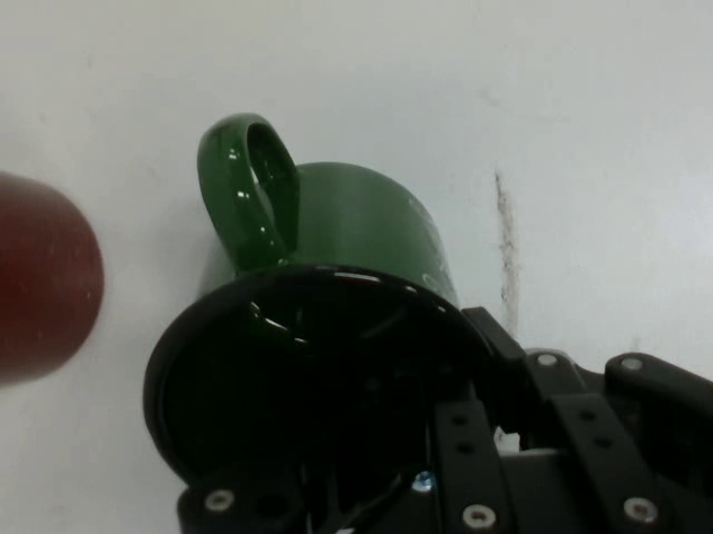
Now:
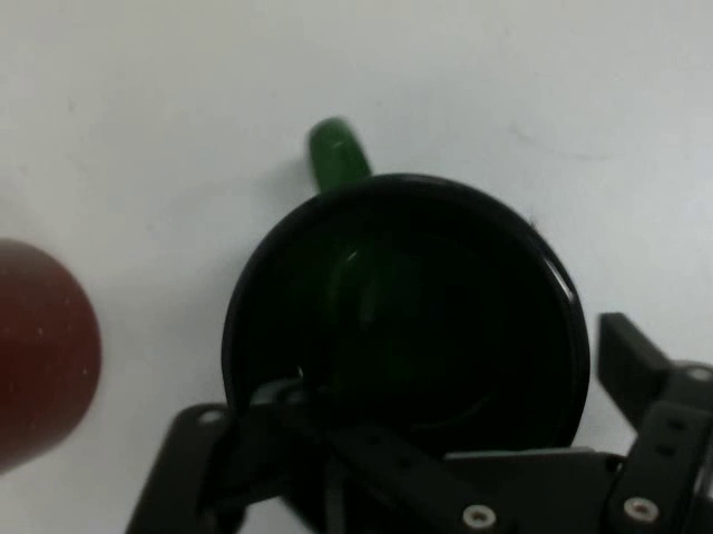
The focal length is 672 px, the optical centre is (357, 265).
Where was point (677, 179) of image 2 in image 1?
[626, 142]
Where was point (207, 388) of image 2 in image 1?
hidden
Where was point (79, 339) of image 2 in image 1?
[85, 265]
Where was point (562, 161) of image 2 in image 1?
[524, 124]
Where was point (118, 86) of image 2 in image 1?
[131, 44]
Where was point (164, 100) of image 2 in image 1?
[172, 58]
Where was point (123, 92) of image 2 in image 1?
[135, 50]
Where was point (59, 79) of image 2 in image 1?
[79, 37]
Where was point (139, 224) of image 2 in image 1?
[144, 168]
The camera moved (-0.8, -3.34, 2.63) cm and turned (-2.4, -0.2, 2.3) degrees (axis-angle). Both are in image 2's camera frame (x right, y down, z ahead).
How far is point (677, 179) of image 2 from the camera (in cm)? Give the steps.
In image 1: (626, 142)
Lens distortion: small
Corrected for the turn = (626, 142) rotated by (2.4, 0.2, -2.3) degrees = (625, 102)
Parallax in y = 102 − 179 = -77 px
Pixels from centre = 102 − 265 = -163 px
Depth = (focal length × move down − pixels from centre × move ahead) ÷ parallax = (672 × (-3.34) − (-163) × 2.63) ÷ (-77) = (-2244.48 − (-428.69)) ÷ (-77) = -1815.79 ÷ (-77) = 23.6 cm
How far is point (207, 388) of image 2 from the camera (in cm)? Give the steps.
In image 1: hidden, so can't triangulate
Depth ≈ 25.7 cm
